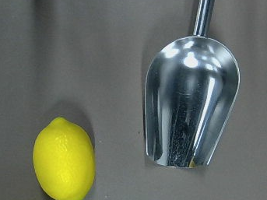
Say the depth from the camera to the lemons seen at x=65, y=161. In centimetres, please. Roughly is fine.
I'd say 35cm.
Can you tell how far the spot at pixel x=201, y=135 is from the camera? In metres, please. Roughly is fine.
About 0.40m.
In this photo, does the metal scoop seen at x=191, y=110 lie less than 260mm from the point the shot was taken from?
No
